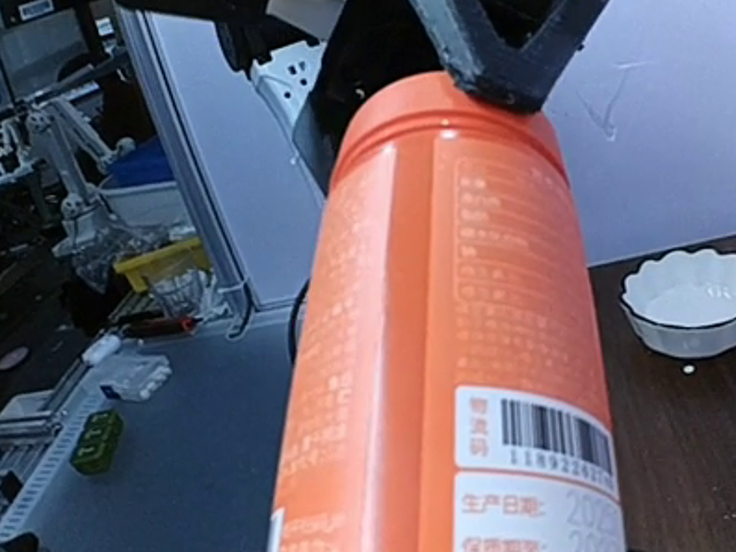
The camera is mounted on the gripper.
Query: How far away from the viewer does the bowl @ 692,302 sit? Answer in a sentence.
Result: From where the picture was taken, the bowl @ 692,302 is about 543 mm away.
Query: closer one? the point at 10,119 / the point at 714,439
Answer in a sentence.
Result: Of the point at 10,119 and the point at 714,439, the camera is closer to the point at 714,439.
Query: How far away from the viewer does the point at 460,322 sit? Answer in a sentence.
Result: Seen from the camera, the point at 460,322 lies at a depth of 83 mm.
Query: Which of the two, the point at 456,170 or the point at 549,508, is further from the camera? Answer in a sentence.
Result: Depth comparison of the point at 456,170 and the point at 549,508: the farther is the point at 456,170.
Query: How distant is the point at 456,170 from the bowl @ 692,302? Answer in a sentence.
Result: The point at 456,170 lies at a distance from the bowl @ 692,302 of about 531 mm.
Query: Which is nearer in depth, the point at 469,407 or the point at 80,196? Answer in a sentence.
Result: Of the point at 469,407 and the point at 80,196, the lower depth value goes to the point at 469,407.
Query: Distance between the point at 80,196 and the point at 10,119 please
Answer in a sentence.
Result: In the real scene, the point at 80,196 and the point at 10,119 are separated by 3194 mm, point to point.
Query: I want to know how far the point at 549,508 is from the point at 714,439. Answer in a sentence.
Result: Measured in 3D, the distance from the point at 549,508 to the point at 714,439 is 438 mm.
